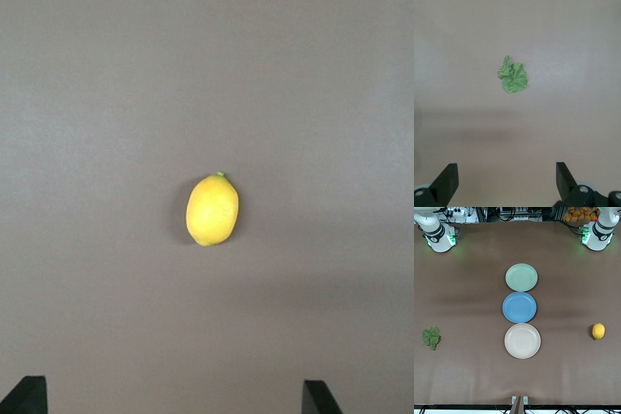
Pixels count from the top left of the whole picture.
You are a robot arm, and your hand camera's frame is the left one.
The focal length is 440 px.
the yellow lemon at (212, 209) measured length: 0.093 m.
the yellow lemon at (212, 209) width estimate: 0.062 m.
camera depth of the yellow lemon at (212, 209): 0.515 m.
